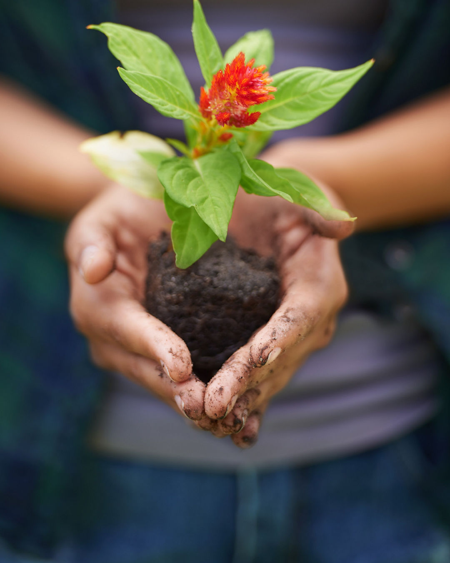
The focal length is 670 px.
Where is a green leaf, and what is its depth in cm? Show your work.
Pixel: (305, 95)
Edges: (249, 128), (373, 61)
Apparent size = sqrt((373 - 249)^2 + (128 - 61)^2) = 141 px
Physical size ≈ 8.2 cm
Distance from the camera = focal length * physical size / apparent size = 670 * 8.2 / 141 = 39.0 cm
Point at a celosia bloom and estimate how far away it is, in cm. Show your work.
Pixel: (236, 93)
Edges: (208, 118), (265, 67)
Apparent size = sqrt((265 - 208)^2 + (118 - 67)^2) = 76 px
Physical size ≈ 4.3 cm
Distance from the camera = focal length * physical size / apparent size = 670 * 4.3 / 76 = 37.9 cm
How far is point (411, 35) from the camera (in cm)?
54.3
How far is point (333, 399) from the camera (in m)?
0.549
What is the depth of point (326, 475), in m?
0.558
